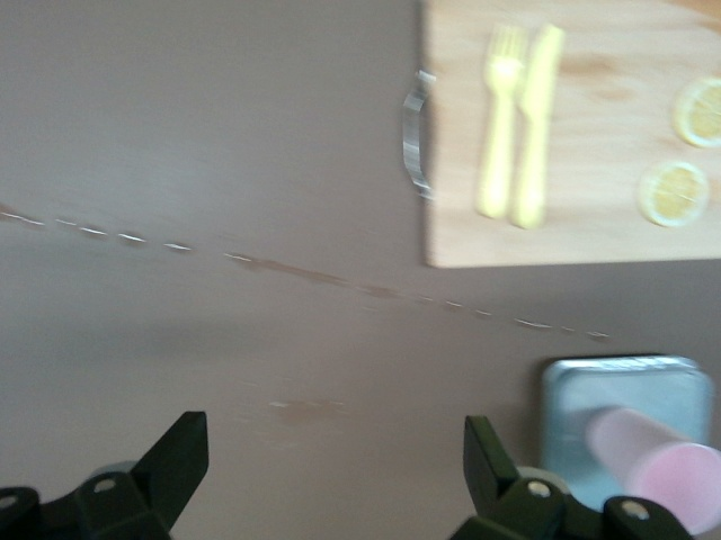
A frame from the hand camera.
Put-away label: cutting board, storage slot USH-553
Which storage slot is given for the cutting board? The cutting board goes in storage slot USH-553.
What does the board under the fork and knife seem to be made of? It seems to be made of light-coloured wood.
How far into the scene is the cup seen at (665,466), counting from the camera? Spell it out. Thirty-three centimetres.
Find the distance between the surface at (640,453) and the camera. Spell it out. Thirty-four centimetres.
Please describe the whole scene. A grey surface has a broken line of wet drops and streaks running across it. At the top right is a wooden board with a metal handle, holding a pale yellow fork and knife and two lemon slices. At the bottom right a pink cup lies on its side on a light blue tray-like object, and black gripper fingers reach in from the bottom edge.
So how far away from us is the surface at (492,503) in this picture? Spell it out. Eleven centimetres.
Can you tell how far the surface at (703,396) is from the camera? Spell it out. Forty-one centimetres.
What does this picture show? It shows a robot gripper over a grey surface with streaks of liquid on it, near a board holding a pale yellow fork, a matching knife and lemon slices.
